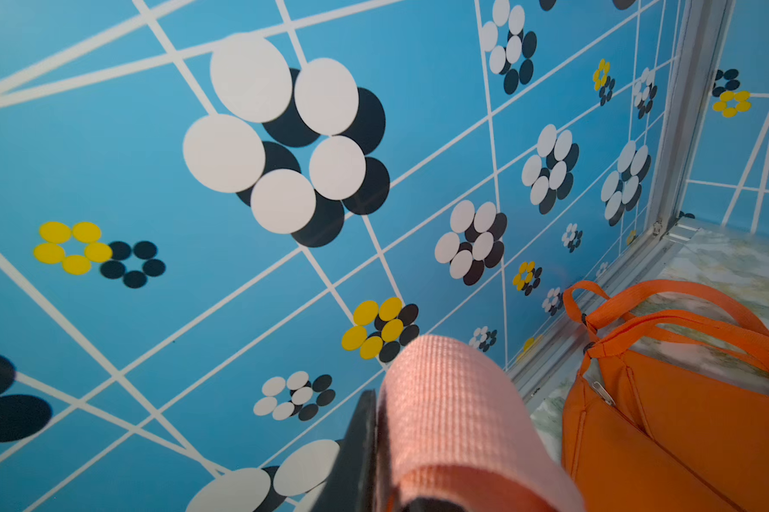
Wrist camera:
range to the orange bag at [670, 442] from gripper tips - 43.9 cm
